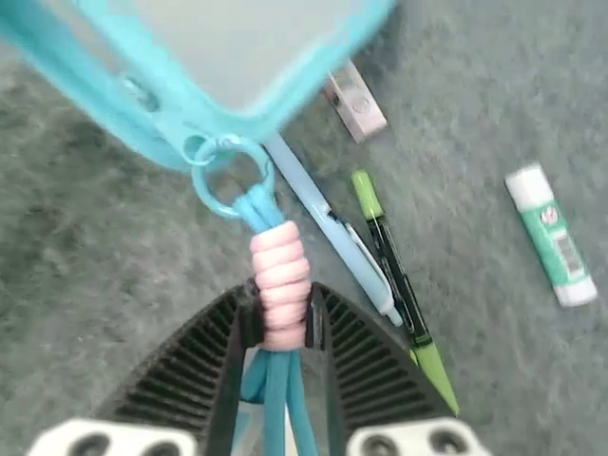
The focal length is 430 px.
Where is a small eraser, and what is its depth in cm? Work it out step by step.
Position in the image: (357, 102)
Endpoints: (337, 111), (370, 92)
Size in pixels = sqrt((370 - 337)^2 + (111 - 92)^2) = 38 px
Physical size ≈ 2.1 cm
Depth = focal length * physical size / size in pixels = 430 * 2.1 / 38 = 23.8 cm
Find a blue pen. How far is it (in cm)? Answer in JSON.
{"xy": [333, 229], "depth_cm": 22.5}
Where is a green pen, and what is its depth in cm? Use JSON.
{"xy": [399, 276], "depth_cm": 23.0}
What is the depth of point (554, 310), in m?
0.25
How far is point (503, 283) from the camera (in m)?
0.25
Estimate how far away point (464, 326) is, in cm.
23.9
